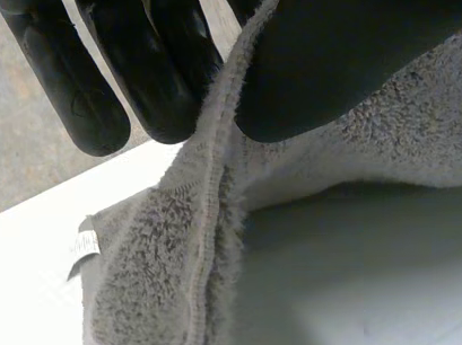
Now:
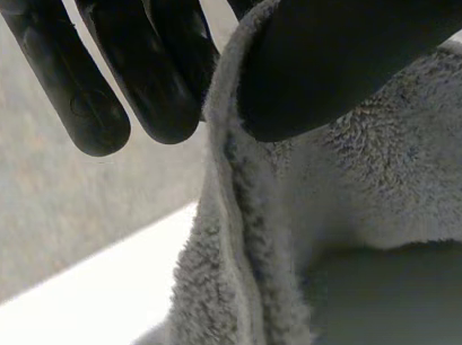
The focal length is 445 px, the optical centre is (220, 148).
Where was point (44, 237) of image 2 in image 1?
[42, 147]
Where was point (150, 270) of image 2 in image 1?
[151, 175]
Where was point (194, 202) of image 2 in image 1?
hidden
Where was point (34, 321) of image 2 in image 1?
[31, 225]
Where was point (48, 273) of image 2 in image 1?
[46, 184]
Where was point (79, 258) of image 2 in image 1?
[79, 171]
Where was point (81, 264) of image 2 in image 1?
[81, 176]
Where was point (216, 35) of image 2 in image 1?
out of view
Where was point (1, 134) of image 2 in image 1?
out of view
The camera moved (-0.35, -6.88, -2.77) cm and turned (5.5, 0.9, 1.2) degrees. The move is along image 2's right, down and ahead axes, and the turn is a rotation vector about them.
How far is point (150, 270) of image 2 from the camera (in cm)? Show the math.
In image 1: (151, 175)
Lens distortion: small
With the camera's turn undone = (151, 175) rotated by (-5.5, -0.9, -1.2) degrees = (144, 220)
Parallax in y = 220 - 270 = -50 px
Pixels from centre = 220 - 148 = 72 px
Depth = (focal length * move down - pixels from centre * move ahead) / parallax = (445 * (-6.88) - 72 * (-2.77)) / (-50) = (-3061.6 - (-199.44)) / (-50) = -2862.16 / (-50) = 57.2 cm
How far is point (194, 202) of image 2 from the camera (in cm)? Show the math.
In image 1: hidden, so can't triangulate
Estimated depth ~ 72.3 cm
